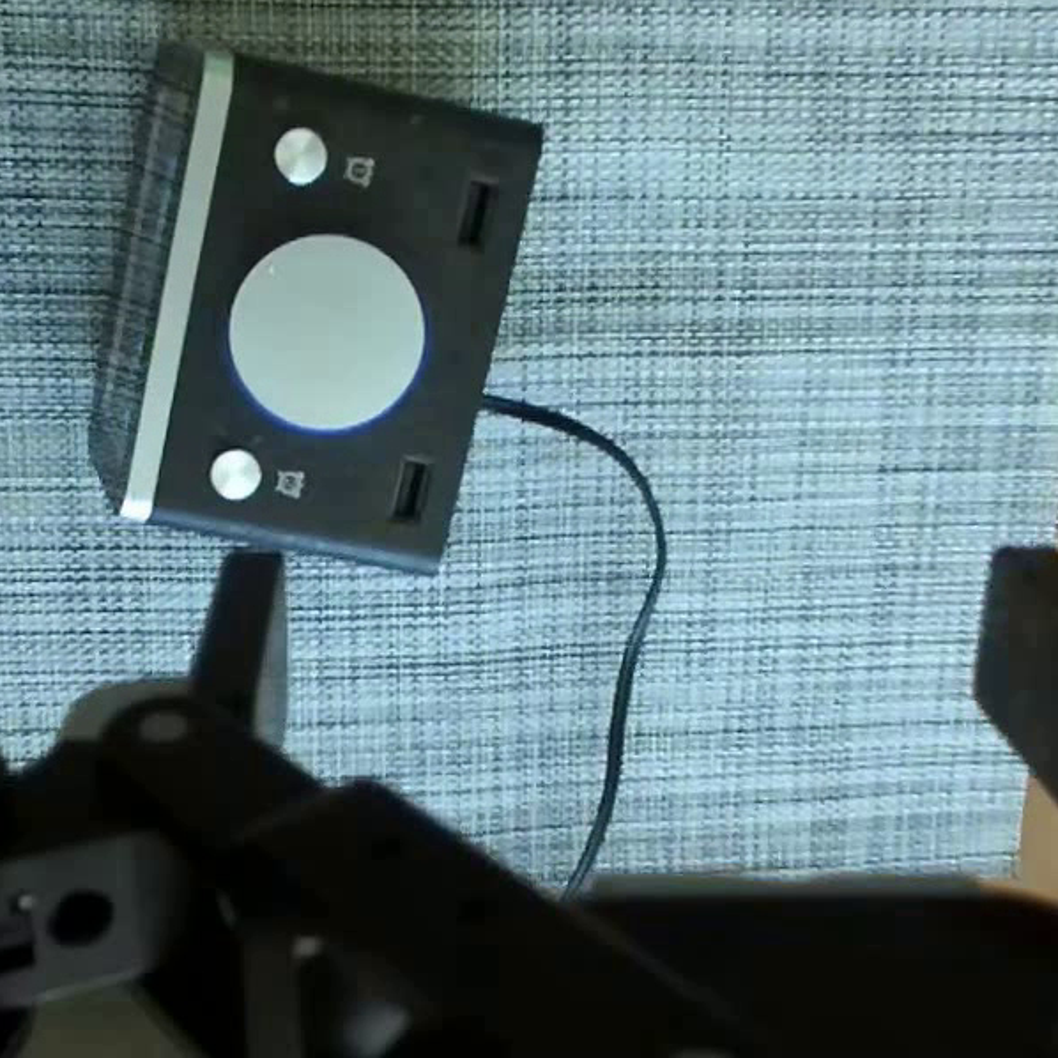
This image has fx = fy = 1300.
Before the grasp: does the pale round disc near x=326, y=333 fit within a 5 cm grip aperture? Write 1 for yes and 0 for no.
1

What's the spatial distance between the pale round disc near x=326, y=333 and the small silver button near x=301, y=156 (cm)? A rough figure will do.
Straight line: 4 cm.

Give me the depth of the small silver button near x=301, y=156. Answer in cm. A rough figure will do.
Somewhere near 26 cm.

